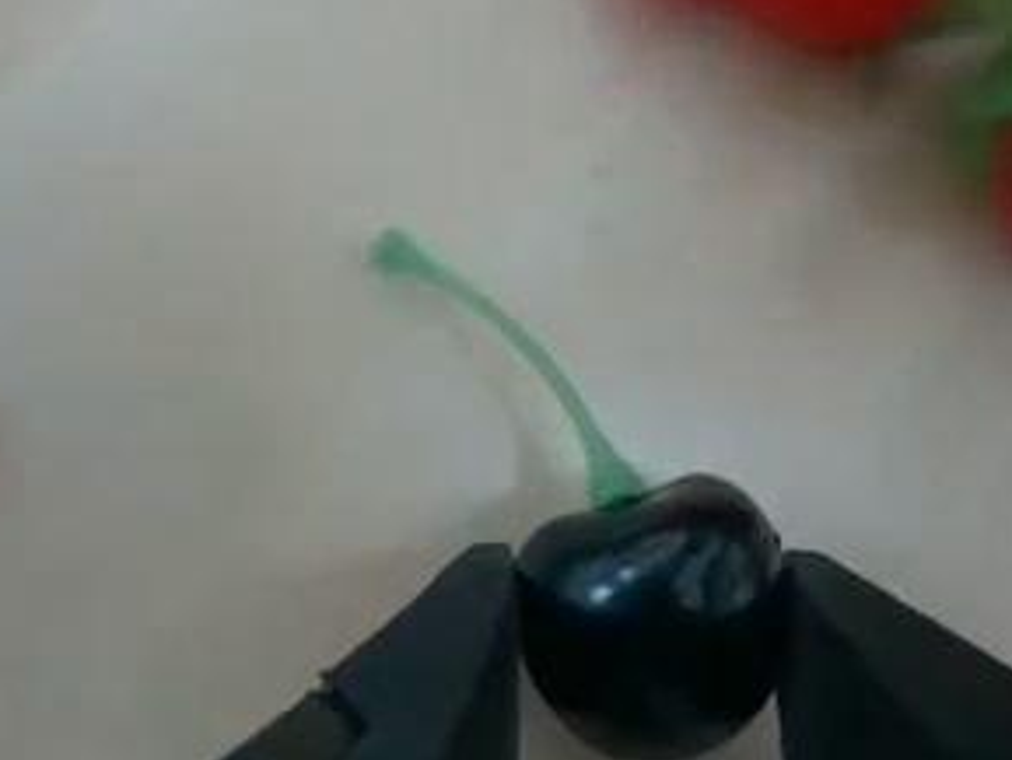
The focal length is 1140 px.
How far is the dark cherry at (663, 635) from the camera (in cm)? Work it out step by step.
Physical size ~ 2.4 cm
Opposite edges: (619, 503), (703, 755)
Size in the image = sqrt((703 - 619)**2 + (755 - 503)**2) = 266 px
Distance from the camera = focal length * physical size / size in the image = 1140 * 2.4 / 266 = 10.3 cm
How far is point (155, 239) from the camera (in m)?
0.110
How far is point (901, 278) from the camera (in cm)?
12.7
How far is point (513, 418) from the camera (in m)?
0.117
